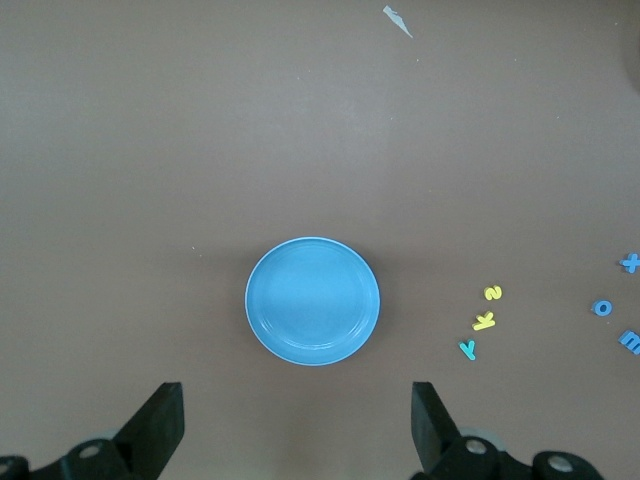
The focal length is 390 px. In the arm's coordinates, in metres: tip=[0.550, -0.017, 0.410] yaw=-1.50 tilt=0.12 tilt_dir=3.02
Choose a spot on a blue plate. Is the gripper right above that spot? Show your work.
Blue plate: pixel (312, 299)
Where the gripper would land: (322, 228)
Offset right in the image ≈ -0.018 m
Offset up in the image ≈ -0.107 m
Image right, in the arm's axes = (cos(yaw), sin(yaw)) = (cos(-1.50), sin(-1.50)) = (0.071, -0.997)
Image up, in the arm's axes = (-sin(yaw), cos(yaw)) = (0.997, 0.071)
Move = offset right × image right + offset up × image up = -0.018 × (0.071, -0.997) + (-0.107) × (0.997, 0.071) = (-0.108, 0.010) m
New position = tip + move = (0.550, -0.017) + (-0.108, 0.010) = (0.442, -0.007) m
Distance to move = √((-0.108)² + 0.010²) = 0.108 m
Lined up (within 0.02 m)? 0.108 ≥ 0.02, so no
